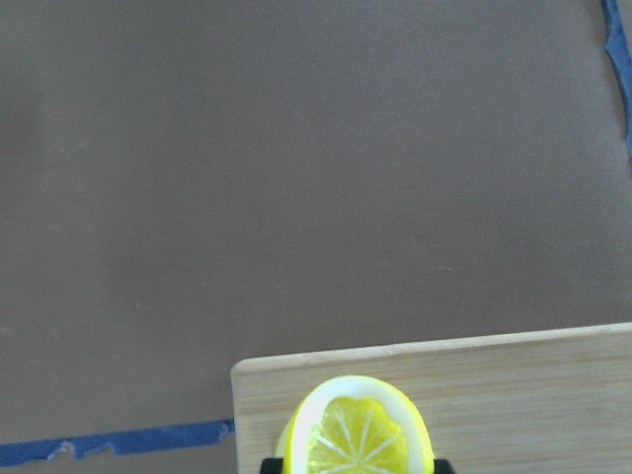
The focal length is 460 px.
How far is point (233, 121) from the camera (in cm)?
22.0
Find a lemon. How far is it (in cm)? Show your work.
Location: (356, 425)
Edges: (286, 424), (424, 424)
Apparent span = 424 - 286 = 138 px
Physical span ~ 4.3 cm
Depth = focal length * physical span / apparent span = 460 * 4.3 / 138 = 14.3 cm
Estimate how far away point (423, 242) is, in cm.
20.3
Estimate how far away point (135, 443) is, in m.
0.206
